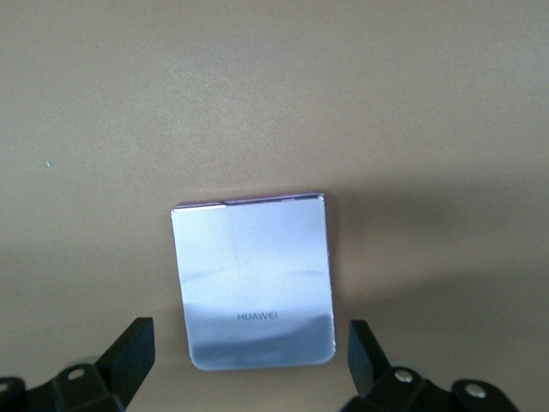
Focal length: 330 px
please estimate depth for the spot at x=196, y=121
A) 17.1cm
B) 9.7cm
C) 5.5cm
Answer: A) 17.1cm
How far back from the lens is the spot at x=258, y=124?
A) 7.6cm
B) 11.3cm
C) 16.8cm
Answer: C) 16.8cm
How far off is the spot at x=443, y=13 from whoever took this picture?
A) 26.9cm
B) 15.4cm
Answer: B) 15.4cm
